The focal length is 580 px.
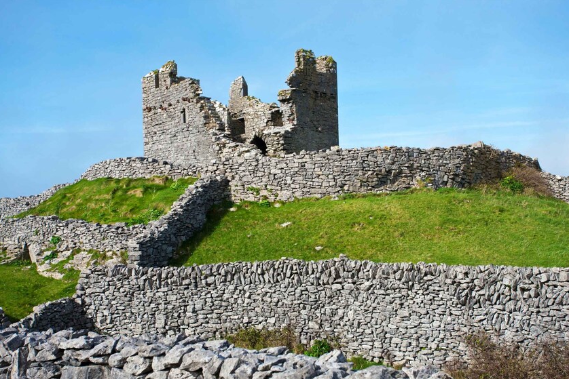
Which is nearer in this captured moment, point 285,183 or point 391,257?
point 391,257

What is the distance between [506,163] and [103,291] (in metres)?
19.6

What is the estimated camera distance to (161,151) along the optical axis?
34.9 metres

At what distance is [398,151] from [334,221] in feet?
17.2

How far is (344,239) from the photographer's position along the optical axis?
21299 millimetres

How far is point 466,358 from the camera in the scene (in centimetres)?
1475

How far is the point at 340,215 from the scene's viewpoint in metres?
23.3

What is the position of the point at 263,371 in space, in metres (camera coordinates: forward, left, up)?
(8.94, 0.32, -2.79)

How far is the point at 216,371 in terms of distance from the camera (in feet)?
30.5

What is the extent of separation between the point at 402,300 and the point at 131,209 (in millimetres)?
15685

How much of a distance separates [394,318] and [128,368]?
8285 mm

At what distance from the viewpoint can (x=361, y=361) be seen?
16.1 m

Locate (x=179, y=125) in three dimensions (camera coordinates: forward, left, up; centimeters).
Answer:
(3365, 604, 371)

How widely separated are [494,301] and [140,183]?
19.8 metres

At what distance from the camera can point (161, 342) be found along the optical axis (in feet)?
34.5

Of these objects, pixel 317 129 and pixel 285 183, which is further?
pixel 317 129

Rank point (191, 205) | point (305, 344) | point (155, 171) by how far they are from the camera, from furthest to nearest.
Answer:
point (155, 171)
point (191, 205)
point (305, 344)

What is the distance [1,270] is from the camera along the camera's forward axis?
2727 centimetres

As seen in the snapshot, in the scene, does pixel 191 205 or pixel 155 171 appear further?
pixel 155 171

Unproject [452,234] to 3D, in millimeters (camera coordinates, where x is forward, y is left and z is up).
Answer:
(20665, -5934, -1606)

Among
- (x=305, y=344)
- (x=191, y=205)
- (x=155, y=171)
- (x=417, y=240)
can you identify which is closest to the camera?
(x=305, y=344)

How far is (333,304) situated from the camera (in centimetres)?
1687

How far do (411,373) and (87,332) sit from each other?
6.55 m
